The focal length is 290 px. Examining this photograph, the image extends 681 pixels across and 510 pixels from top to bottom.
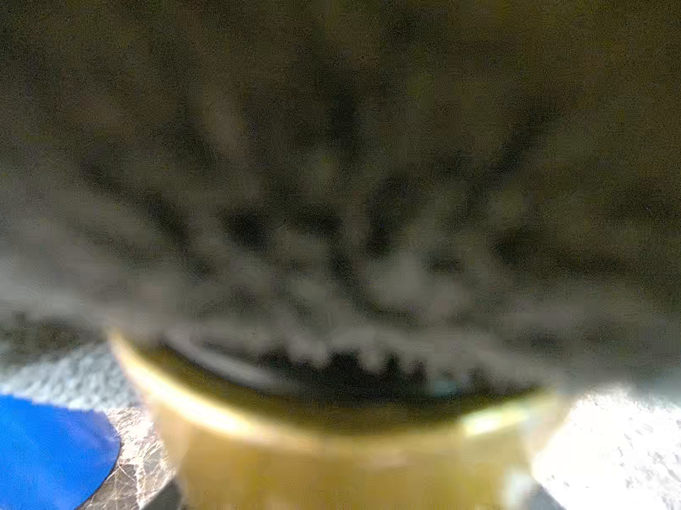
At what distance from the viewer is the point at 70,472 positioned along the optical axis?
184mm

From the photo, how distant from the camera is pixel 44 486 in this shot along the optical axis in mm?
174

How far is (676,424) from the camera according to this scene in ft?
0.760

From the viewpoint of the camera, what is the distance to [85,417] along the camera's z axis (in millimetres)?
194

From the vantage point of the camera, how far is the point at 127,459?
0.717 ft

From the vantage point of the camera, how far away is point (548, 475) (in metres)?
0.208

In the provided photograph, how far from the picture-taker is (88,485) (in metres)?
0.195

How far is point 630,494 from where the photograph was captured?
0.195 m
